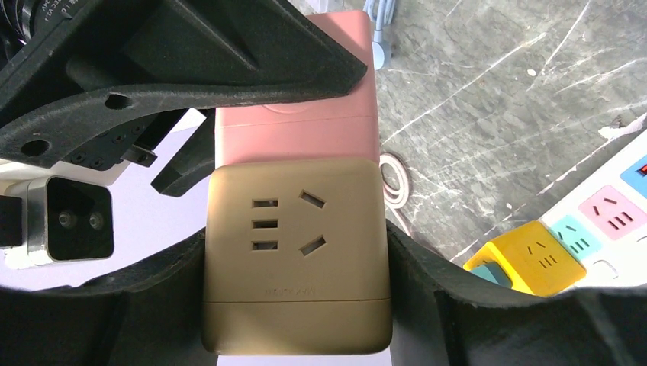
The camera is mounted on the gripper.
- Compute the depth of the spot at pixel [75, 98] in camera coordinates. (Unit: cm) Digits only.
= 10.6
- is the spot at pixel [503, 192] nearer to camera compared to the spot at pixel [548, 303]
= No.
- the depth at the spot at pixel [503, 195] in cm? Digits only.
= 36.4
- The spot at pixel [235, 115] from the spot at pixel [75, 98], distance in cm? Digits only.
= 5.1
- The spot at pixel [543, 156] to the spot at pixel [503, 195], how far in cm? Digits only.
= 6.9
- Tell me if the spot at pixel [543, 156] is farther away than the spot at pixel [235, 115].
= Yes.
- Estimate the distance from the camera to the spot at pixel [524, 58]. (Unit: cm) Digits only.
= 29.3
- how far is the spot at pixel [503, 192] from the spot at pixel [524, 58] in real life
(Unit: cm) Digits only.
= 14.1
